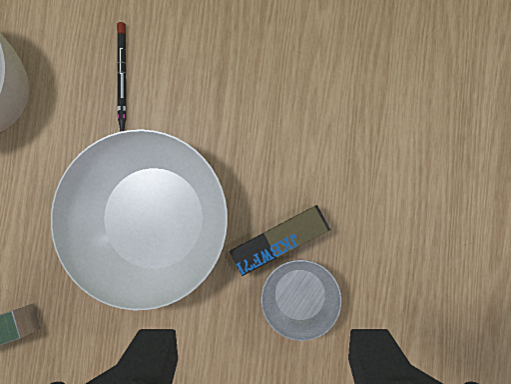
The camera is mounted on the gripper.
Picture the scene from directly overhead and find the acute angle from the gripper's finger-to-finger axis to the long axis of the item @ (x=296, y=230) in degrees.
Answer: Roughly 28 deg
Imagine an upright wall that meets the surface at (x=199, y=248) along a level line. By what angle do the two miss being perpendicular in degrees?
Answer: Roughly 40 deg
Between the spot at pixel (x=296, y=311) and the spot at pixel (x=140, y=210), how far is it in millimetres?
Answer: Roughly 205mm
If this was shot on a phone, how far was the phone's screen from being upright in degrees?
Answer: Roughly 85 deg
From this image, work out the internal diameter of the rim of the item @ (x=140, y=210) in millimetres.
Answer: Roughly 177mm
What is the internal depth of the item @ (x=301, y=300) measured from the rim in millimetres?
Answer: Roughly 29mm
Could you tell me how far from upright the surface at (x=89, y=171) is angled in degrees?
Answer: Roughly 32 deg
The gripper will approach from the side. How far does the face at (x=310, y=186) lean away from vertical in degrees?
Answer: Roughly 90 deg
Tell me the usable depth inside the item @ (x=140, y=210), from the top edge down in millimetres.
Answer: Roughly 51mm
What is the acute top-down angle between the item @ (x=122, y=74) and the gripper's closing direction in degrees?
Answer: Roughly 89 deg
